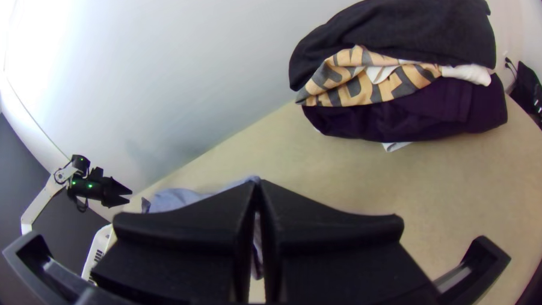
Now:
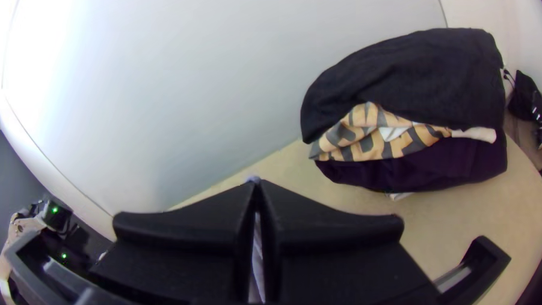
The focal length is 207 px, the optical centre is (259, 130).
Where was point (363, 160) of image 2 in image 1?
[352, 104]
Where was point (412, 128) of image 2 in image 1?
[399, 67]
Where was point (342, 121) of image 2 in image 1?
[327, 60]
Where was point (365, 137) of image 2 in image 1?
[352, 79]
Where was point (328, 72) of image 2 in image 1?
[317, 28]
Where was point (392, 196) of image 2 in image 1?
[385, 146]
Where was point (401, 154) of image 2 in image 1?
[391, 96]
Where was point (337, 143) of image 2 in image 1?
[322, 83]
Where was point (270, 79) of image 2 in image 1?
[265, 44]
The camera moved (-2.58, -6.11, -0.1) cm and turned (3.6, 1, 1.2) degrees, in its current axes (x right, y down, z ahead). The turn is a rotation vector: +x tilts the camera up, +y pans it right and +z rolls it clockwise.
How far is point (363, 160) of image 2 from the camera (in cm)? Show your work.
Same point in image 1: (352, 104)
Lens distortion: too large to triangulate
Depth ≈ 25.8 cm
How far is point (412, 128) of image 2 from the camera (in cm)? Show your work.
Same point in image 1: (399, 67)
Lens distortion: too large to triangulate
Depth ≈ 20.0 cm
